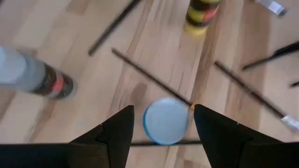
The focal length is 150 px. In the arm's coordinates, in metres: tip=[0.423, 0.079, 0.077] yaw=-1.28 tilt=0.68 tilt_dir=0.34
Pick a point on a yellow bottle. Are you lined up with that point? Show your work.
Yellow bottle: pixel (199, 13)
Going straight down, the gripper lands at: (167, 109)
Offset right in the image ≈ 0.043 m
Offset up in the image ≈ 0.118 m
Image right, in the arm's axes = (cos(yaw), sin(yaw)) = (cos(-1.28), sin(-1.28)) = (0.287, -0.958)
Image up, in the arm's axes = (-sin(yaw), cos(yaw)) = (0.958, 0.287)
Move = offset right × image right + offset up × image up = 0.043 × (0.287, -0.958) + 0.118 × (0.958, 0.287) = (0.125, -0.007) m
New position = tip + move = (0.423, 0.079) + (0.125, -0.007) = (0.548, 0.072) m
Distance to move = √(0.125² + (-0.007)²) = 0.125 m
Lined up (within 0.02 m)? 0.125 ≥ 0.02, so no
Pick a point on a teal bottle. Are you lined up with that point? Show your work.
Teal bottle: pixel (166, 120)
Going straight down, the gripper lands at: (167, 109)
Offset right in the image ≈ -0.001 m
Offset up in the image ≈ -0.008 m
Image right, in the arm's axes = (cos(yaw), sin(yaw)) = (cos(-1.28), sin(-1.28)) = (0.287, -0.958)
Image up, in the arm's axes = (-sin(yaw), cos(yaw)) = (0.958, 0.287)
Move = offset right × image right + offset up × image up = -0.001 × (0.287, -0.958) + (-0.008) × (0.958, 0.287) = (-0.008, -0.001) m
New position = tip + move = (0.423, 0.079) + (-0.008, -0.001) = (0.415, 0.078) m
Distance to move = √((-0.008)² + (-0.001)²) = 0.008 m
Lined up (within 0.02 m)? 0.008 < 0.02, so yes
